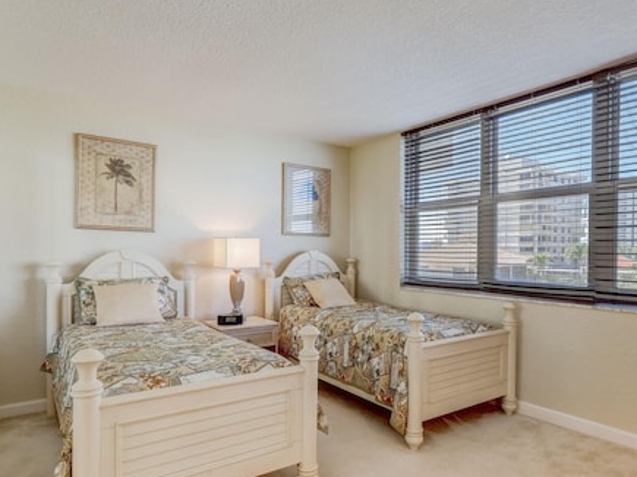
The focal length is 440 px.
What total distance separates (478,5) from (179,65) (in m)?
1.83

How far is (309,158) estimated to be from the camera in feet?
15.5

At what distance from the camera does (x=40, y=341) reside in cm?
340

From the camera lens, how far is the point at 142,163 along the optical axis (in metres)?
3.82

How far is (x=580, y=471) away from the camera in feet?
7.46

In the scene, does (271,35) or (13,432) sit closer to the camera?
(271,35)

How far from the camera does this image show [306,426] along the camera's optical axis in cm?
219

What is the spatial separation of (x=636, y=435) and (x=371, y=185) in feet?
10.3

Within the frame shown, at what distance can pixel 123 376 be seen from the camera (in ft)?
6.30

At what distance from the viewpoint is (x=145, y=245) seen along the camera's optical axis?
3814mm

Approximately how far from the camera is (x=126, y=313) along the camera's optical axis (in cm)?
318

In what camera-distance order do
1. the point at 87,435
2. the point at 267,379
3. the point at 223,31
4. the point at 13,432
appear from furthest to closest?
1. the point at 13,432
2. the point at 223,31
3. the point at 267,379
4. the point at 87,435

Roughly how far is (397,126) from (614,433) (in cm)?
299

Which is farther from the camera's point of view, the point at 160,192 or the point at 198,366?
the point at 160,192

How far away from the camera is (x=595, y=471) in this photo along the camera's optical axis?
2270mm

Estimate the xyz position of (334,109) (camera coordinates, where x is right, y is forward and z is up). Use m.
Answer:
(0.14, 3.69, 1.07)

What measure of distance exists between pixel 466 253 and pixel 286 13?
2424mm

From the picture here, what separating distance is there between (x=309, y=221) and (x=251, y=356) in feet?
8.40

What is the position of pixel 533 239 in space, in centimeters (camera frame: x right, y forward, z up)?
(162, 323, -1)

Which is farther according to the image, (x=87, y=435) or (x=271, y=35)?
(x=271, y=35)

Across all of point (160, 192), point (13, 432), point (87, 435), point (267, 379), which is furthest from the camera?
point (160, 192)

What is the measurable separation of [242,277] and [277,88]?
183 cm

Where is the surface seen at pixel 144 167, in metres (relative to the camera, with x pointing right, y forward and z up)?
(-1.46, 3.82, 0.59)
